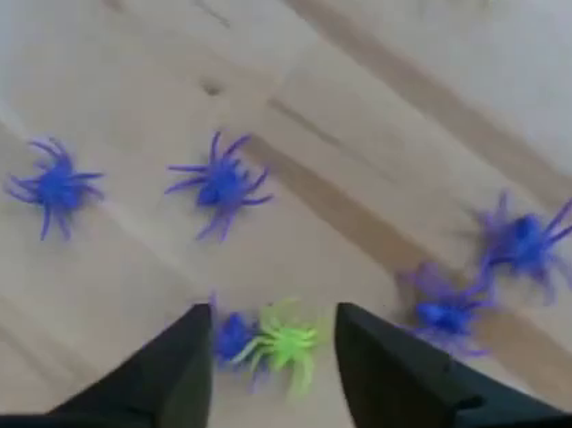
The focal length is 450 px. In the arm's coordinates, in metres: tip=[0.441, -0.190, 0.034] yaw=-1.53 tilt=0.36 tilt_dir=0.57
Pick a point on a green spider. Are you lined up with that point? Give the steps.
Green spider: at (286, 341)
Going straight down, the gripper lands at: (291, 298)
Offset right in the picture: about -0.002 m
Offset up in the picture: about -0.014 m
Picture right, in the arm's axes = (cos(yaw), sin(yaw)) = (cos(-1.53), sin(-1.53)) = (0.041, -0.999)
Picture up, in the arm's axes = (-sin(yaw), cos(yaw)) = (0.999, 0.041)
Move = offset right * picture right + offset up * picture up = -0.002 * (0.041, -0.999) + (-0.014) * (0.999, 0.041) = (-0.014, 0.001) m
New position = tip + move = (0.441, -0.190) + (-0.014, 0.001) = (0.427, -0.189) m
Length of the move = sqrt((-0.014)^2 + 0.001^2) = 0.014 m
Lined up (within 0.02 m)? 0.014 < 0.02, so yes
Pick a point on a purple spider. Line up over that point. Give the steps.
Purple spider: at (58, 189)
Going straight down, the gripper lands at: (291, 298)
Offset right in the picture: about -0.079 m
Offset up in the picture: about 0.036 m
Picture right, in the arm's axes = (cos(yaw), sin(yaw)) = (cos(-1.53), sin(-1.53)) = (0.041, -0.999)
Picture up, in the arm's axes = (-sin(yaw), cos(yaw)) = (0.999, 0.041)
Move = offset right * picture right + offset up * picture up = -0.079 * (0.041, -0.999) + 0.036 * (0.999, 0.041) = (0.033, 0.080) m
New position = tip + move = (0.441, -0.190) + (0.033, 0.080) = (0.474, -0.110) m
Length of the move = sqrt(0.033^2 + 0.080^2) = 0.087 m
Lined up to begin with (within 0.02 m)? 0.087 >= 0.02, so no
